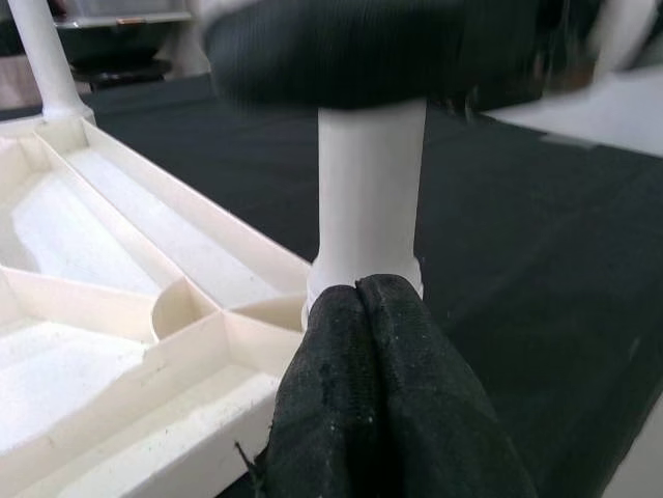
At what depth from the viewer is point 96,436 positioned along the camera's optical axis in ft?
0.446

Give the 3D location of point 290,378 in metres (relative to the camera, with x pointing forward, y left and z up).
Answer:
(0.069, 0.007, -0.021)

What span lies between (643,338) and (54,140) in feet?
1.592

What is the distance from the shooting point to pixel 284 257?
0.205 m

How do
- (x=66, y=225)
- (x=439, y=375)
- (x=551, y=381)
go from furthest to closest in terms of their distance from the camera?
(x=66, y=225)
(x=551, y=381)
(x=439, y=375)

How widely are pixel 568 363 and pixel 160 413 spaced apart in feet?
0.566

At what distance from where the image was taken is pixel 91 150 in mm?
411

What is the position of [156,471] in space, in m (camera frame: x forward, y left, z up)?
(0.124, 0.052, -0.066)

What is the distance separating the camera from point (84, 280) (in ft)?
0.753

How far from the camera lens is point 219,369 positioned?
0.164m

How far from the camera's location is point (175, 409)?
0.149 m

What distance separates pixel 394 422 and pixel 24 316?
0.704 feet

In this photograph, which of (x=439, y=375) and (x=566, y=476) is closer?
(x=439, y=375)

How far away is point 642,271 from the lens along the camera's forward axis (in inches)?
10.20

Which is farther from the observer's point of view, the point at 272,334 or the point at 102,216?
the point at 102,216

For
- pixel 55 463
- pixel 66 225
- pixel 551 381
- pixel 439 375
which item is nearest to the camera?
pixel 439 375

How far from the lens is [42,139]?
0.392 m

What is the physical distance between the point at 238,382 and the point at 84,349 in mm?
80

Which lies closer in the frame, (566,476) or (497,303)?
(566,476)

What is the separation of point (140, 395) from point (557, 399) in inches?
6.35

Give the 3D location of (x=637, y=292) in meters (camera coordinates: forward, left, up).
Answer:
(0.239, -0.173, -0.025)

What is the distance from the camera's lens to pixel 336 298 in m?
0.083
